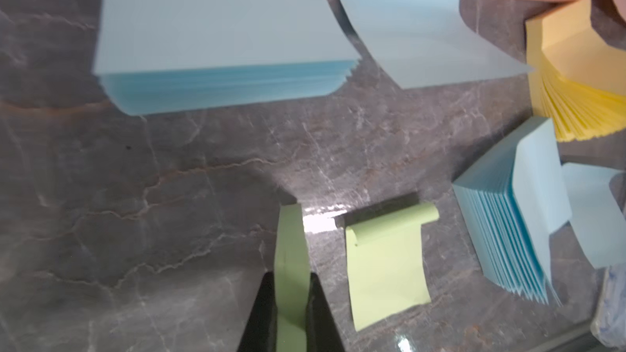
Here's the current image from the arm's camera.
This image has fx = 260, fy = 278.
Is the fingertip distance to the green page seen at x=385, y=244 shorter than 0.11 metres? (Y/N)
Y
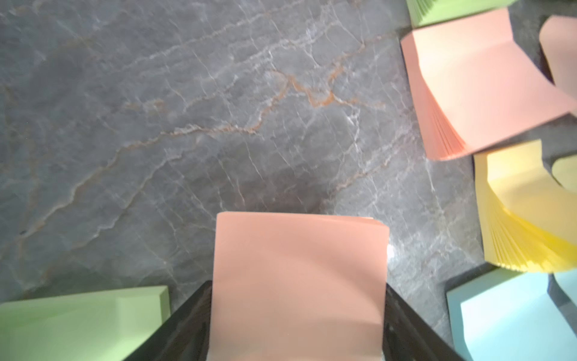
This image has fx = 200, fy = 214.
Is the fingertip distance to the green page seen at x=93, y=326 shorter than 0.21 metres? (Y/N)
Y
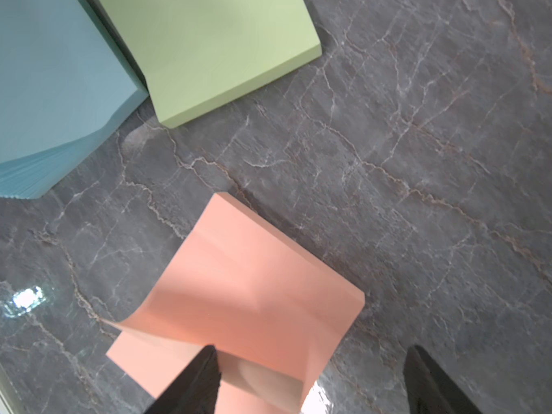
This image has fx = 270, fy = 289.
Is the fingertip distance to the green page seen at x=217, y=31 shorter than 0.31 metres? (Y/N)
Y
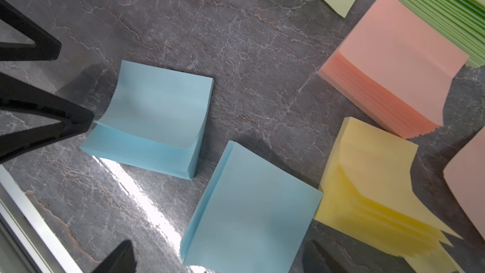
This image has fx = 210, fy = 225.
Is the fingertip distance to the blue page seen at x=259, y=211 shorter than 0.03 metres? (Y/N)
N
